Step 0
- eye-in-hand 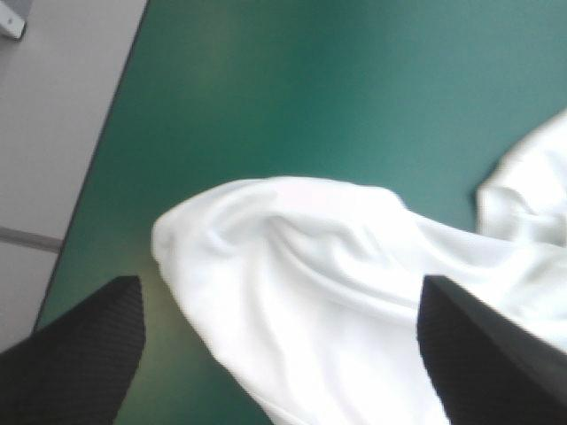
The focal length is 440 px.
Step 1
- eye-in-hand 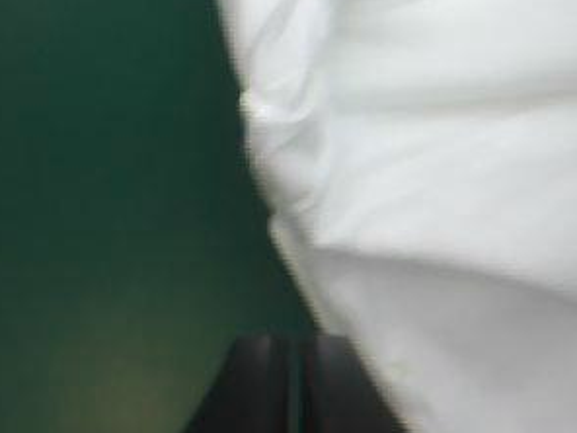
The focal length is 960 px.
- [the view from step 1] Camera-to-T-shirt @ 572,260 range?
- 284 mm
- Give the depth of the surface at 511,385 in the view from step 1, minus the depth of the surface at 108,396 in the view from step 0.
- 197 mm
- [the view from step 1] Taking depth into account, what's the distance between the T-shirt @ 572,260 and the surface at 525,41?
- 68 mm
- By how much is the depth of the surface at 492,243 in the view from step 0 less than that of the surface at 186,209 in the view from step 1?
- 52 mm
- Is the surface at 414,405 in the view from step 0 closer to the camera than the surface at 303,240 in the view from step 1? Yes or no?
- yes
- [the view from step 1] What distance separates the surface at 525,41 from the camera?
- 293 mm
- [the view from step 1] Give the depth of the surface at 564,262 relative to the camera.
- 284 mm
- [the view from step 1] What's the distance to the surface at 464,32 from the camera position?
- 296 mm
